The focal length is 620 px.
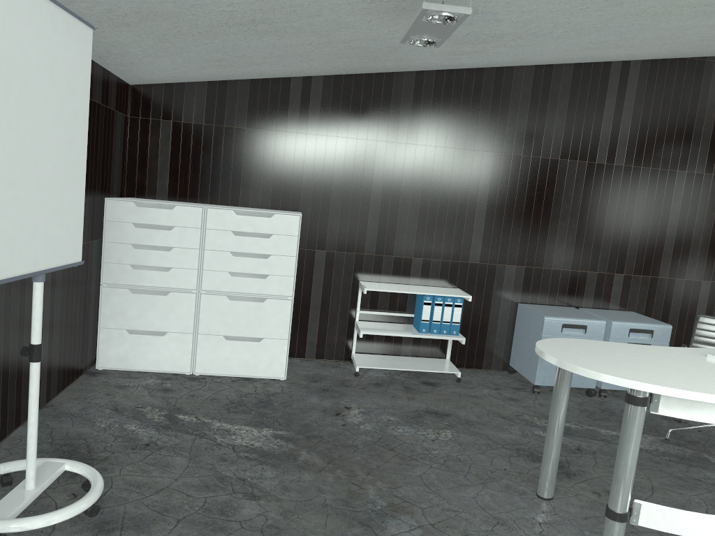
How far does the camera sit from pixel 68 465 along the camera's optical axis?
2607mm

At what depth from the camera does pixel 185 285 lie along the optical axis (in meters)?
4.18

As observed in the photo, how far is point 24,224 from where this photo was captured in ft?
6.86

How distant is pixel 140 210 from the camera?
13.4 ft

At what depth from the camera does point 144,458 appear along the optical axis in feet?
9.66

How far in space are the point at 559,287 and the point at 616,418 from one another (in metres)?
1.23

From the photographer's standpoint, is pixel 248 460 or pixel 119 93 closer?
pixel 248 460

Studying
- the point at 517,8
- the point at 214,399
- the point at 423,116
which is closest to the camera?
the point at 517,8

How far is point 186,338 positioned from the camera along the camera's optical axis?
4232 millimetres

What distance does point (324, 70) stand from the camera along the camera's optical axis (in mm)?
4497

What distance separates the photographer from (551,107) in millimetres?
4866

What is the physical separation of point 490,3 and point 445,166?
1.80 metres

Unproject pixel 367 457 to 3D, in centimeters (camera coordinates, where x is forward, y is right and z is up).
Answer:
(318, 5, -97)

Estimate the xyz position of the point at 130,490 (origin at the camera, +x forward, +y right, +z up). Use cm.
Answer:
(263, -97, -95)

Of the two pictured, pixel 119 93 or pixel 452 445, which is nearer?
pixel 452 445

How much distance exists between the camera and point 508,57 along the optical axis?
4476mm

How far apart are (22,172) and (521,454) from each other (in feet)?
9.07

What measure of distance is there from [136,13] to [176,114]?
174cm

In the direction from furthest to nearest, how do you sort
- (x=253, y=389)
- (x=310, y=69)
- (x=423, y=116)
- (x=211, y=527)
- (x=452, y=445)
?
1. (x=423, y=116)
2. (x=310, y=69)
3. (x=253, y=389)
4. (x=452, y=445)
5. (x=211, y=527)

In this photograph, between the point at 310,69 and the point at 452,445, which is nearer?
the point at 452,445

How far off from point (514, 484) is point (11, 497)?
86.2 inches

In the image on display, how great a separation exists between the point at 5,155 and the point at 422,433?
101 inches

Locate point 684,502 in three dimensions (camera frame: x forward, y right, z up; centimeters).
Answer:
(299, 158, -113)
